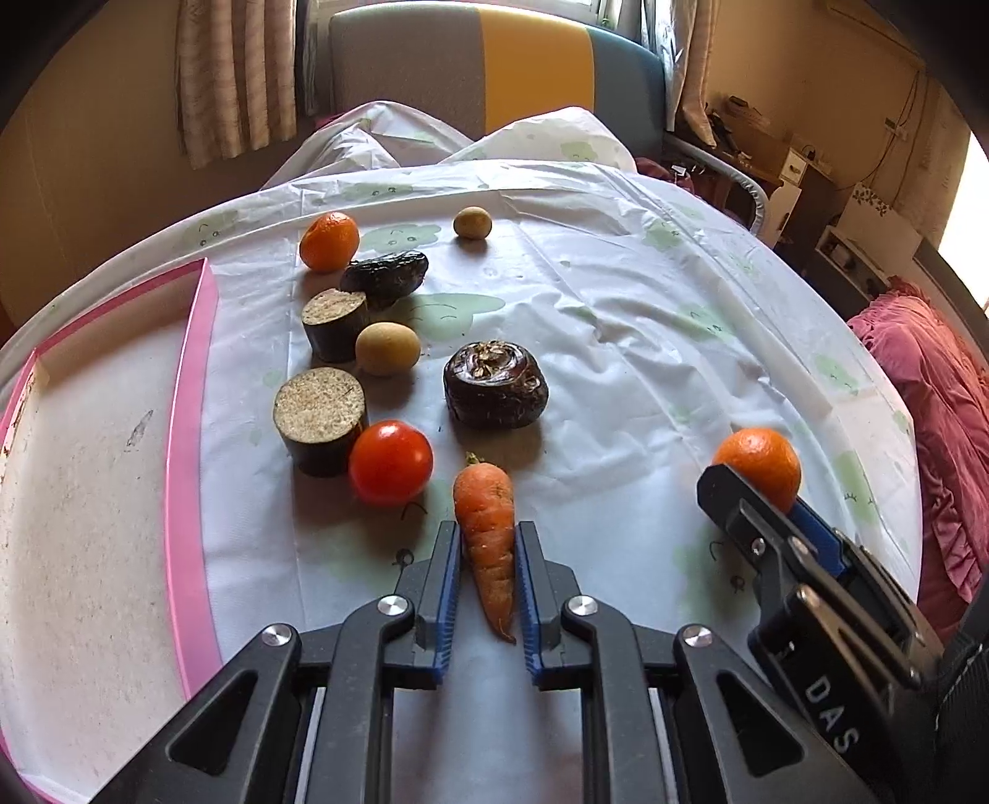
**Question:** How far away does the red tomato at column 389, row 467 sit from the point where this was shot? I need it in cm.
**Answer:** 12.0 cm.

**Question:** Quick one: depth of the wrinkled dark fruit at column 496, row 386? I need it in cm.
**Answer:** 14.1 cm.

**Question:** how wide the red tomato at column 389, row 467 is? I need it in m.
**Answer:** 0.028 m.

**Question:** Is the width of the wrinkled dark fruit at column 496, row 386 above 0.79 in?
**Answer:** Yes.

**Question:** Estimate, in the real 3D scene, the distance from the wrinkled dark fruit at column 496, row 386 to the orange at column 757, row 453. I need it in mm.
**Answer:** 102 mm.

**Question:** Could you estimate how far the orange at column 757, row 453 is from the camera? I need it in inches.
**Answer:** 4.4 in.

